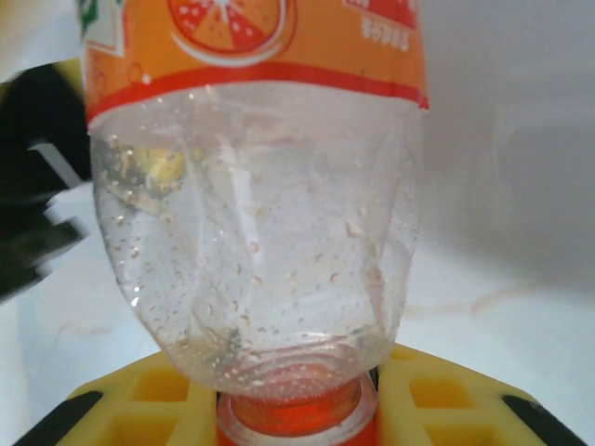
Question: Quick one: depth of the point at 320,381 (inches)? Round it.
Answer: 2 inches

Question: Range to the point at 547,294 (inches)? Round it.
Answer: 4 inches

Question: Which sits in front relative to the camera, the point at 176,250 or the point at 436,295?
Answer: the point at 176,250

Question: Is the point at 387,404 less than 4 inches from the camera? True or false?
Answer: true

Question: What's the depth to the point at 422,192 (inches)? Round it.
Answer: 4 inches

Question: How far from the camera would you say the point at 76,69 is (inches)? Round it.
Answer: 5 inches

